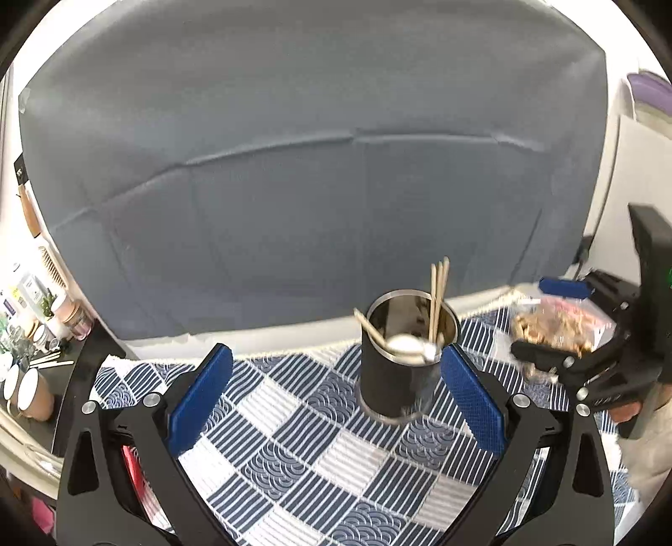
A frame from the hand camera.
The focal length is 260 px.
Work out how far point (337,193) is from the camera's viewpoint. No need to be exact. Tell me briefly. Somewhere near 31 cm.
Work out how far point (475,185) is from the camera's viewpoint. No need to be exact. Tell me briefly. Somewhere near 32 cm.
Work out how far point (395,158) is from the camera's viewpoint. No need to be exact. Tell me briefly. Somewhere near 29 cm.
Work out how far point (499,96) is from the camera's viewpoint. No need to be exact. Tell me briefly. Somewhere near 24 cm.
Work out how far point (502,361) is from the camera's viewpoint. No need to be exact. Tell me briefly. Somewhere near 36 cm.
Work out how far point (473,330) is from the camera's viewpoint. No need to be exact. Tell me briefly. Somewhere near 42 cm.
